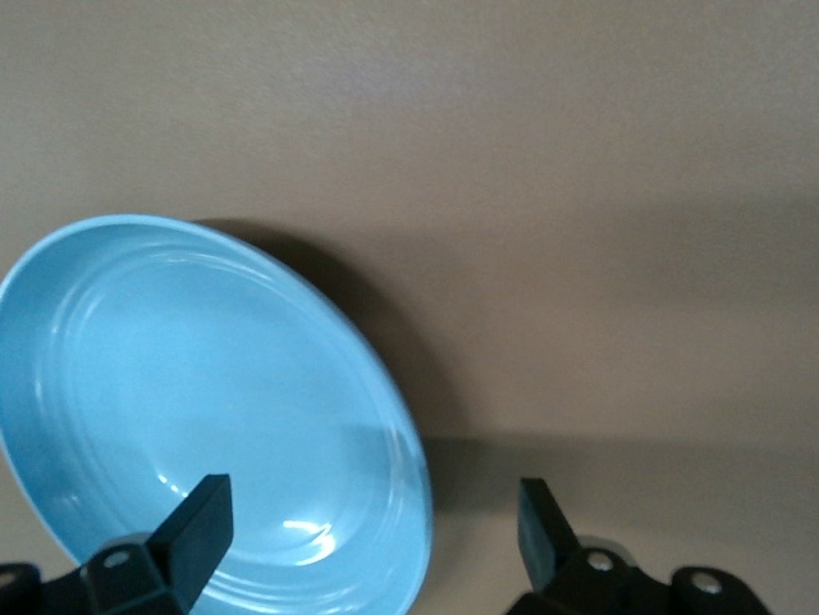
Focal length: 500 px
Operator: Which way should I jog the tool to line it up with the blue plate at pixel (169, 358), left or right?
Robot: Left.
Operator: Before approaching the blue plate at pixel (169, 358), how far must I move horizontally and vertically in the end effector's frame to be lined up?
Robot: Left 8.9 cm, up 3.5 cm.
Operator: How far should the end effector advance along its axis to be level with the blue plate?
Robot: 4.5 cm.
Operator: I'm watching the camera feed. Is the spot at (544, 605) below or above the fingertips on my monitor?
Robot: Below.
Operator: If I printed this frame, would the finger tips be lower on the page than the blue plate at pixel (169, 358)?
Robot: Yes.
